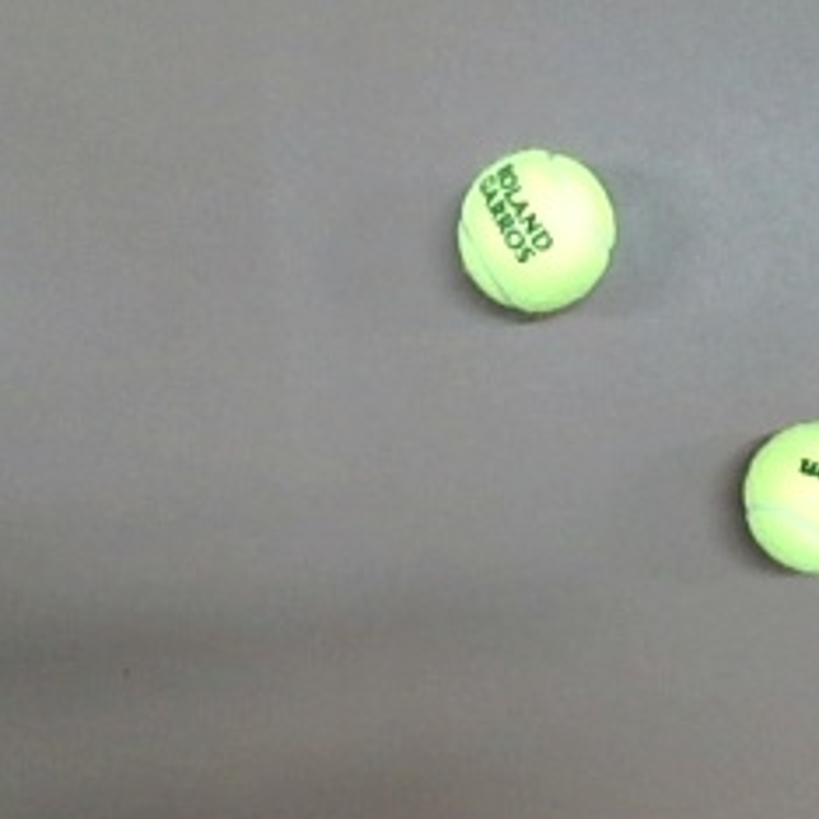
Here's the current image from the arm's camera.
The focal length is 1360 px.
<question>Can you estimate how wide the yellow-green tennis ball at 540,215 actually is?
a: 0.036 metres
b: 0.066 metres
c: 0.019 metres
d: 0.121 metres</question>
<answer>b</answer>
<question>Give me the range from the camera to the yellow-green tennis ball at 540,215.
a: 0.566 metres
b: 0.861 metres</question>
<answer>a</answer>
